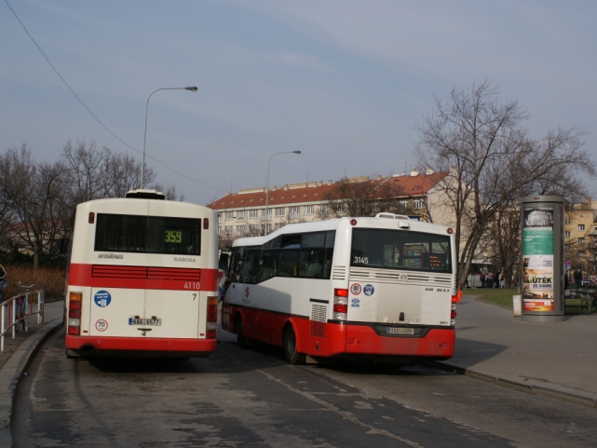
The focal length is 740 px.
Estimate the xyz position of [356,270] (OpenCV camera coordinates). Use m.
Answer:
(0.99, 0.80, 12.62)

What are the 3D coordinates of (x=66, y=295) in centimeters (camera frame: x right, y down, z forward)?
(-391, 121, 1237)

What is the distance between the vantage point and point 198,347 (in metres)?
11.8

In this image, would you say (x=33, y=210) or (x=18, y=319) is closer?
(x=18, y=319)

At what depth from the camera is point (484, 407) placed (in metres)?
10.0

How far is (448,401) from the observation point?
34.1 ft

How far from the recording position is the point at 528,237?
78.4ft

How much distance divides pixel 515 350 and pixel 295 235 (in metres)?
5.84

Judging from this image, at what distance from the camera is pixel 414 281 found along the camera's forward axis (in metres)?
12.9

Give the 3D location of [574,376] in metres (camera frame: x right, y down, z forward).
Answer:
(4.67, 2.59, 12.50)

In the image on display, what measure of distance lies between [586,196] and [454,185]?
7.52 m

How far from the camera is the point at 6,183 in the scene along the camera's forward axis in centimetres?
4748

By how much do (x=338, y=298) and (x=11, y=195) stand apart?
39.6m

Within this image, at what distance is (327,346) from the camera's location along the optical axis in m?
12.7

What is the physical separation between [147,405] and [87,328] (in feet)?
9.04

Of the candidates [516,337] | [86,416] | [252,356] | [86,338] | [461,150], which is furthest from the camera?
[461,150]

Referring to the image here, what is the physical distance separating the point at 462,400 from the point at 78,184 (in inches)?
1727

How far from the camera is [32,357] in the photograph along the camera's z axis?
542 inches

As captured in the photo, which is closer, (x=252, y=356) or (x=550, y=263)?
(x=252, y=356)

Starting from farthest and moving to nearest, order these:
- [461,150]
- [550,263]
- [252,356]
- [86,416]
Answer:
[461,150], [550,263], [252,356], [86,416]

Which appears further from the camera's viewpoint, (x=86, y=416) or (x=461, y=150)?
(x=461, y=150)

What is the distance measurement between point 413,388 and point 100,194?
140 ft

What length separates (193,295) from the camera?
11927 mm
